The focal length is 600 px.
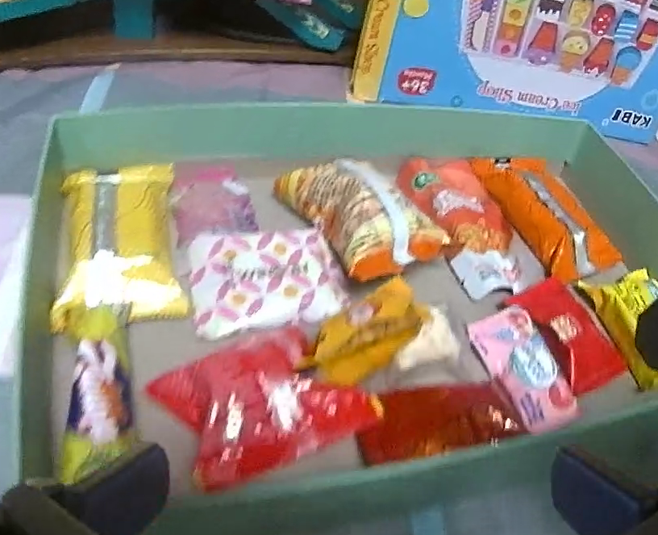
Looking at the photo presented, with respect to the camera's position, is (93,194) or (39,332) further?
(93,194)

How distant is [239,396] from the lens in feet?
0.775

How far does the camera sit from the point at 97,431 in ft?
0.720

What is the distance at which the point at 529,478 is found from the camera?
0.843 feet

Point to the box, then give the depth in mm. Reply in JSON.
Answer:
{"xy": [319, 129], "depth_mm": 374}

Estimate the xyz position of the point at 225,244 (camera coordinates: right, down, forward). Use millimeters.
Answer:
(-55, -13, 317)

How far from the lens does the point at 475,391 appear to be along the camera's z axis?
0.832 feet

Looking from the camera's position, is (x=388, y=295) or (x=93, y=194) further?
(x=93, y=194)

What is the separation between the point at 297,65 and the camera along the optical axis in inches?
20.42

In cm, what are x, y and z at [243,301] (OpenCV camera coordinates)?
(-4.3, 1.7, 29.8)

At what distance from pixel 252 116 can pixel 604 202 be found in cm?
26.1

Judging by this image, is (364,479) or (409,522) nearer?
(364,479)

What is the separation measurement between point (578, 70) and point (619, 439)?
14.80 inches

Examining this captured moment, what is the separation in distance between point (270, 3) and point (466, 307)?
32.2cm

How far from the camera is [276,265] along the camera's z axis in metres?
0.313

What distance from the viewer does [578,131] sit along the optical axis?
0.427 meters

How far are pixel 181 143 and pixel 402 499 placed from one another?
0.243m

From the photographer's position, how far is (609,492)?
0.337 ft
